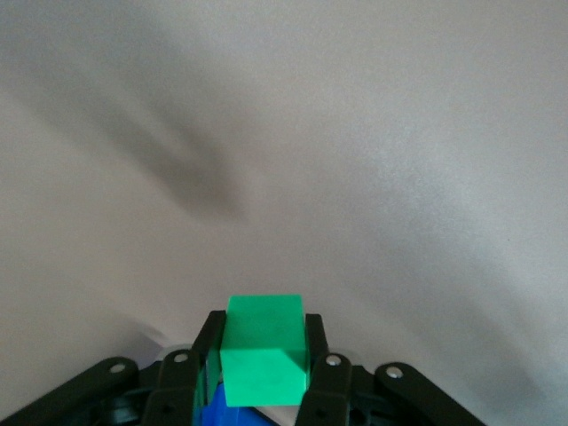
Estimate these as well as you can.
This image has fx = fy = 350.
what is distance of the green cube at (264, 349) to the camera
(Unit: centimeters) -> 13.1
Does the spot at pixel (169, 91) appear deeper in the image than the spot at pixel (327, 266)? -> Nope
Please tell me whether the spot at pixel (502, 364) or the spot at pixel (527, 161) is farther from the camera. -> spot at pixel (502, 364)
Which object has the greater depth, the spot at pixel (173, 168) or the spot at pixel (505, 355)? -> spot at pixel (505, 355)
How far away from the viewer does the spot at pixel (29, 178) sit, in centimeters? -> 24.0
